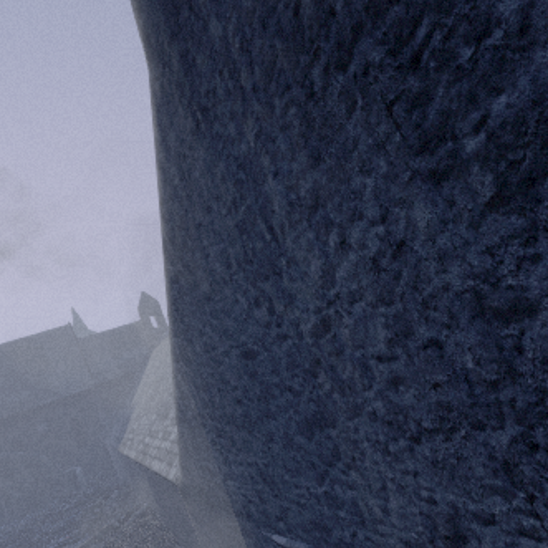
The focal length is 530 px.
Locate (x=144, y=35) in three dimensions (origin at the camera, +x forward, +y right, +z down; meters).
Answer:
(5.72, -1.25, -2.36)

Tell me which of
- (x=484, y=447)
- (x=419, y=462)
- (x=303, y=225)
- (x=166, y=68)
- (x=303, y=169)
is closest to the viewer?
(x=484, y=447)

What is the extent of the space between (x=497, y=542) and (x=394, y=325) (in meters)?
1.26

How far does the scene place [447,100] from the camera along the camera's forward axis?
6.95 feet

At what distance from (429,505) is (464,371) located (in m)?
1.17

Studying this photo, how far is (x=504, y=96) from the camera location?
73.0 inches

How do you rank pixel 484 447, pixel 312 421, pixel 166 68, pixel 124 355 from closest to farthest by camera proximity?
1. pixel 484 447
2. pixel 312 421
3. pixel 166 68
4. pixel 124 355

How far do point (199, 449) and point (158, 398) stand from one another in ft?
58.0

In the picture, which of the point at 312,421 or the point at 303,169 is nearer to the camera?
the point at 303,169

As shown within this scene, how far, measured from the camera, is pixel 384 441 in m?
3.43

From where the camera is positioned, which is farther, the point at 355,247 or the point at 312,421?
the point at 312,421

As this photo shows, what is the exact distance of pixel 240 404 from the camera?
6120mm

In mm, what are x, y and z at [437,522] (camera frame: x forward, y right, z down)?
(3061, 1018, 1537)

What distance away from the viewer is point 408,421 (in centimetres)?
307

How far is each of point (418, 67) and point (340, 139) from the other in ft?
2.52

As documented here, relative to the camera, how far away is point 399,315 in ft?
9.37

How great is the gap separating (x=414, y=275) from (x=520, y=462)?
1.02 meters

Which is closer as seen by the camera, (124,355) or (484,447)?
(484,447)

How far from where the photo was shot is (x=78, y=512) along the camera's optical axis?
29588mm

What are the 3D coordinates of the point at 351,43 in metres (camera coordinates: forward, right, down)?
(2.62, 0.39, -1.10)

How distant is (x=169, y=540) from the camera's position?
16875mm

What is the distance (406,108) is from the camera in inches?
93.2

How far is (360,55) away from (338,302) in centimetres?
154
